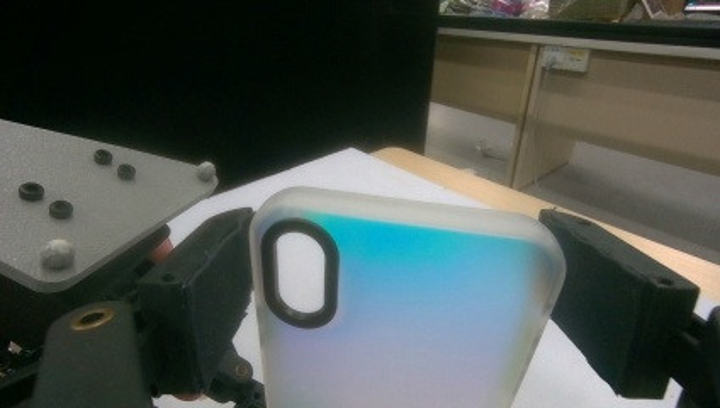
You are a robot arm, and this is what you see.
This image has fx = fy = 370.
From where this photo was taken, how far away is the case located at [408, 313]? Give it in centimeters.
Its depth is about 8.2 cm.
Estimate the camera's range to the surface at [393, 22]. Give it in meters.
About 1.341 m from the camera.
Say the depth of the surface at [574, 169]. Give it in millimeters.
1990 mm or so.
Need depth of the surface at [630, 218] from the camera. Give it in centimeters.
About 157.2 cm from the camera.
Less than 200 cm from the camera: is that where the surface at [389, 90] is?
yes
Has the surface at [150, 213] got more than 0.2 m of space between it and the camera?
no
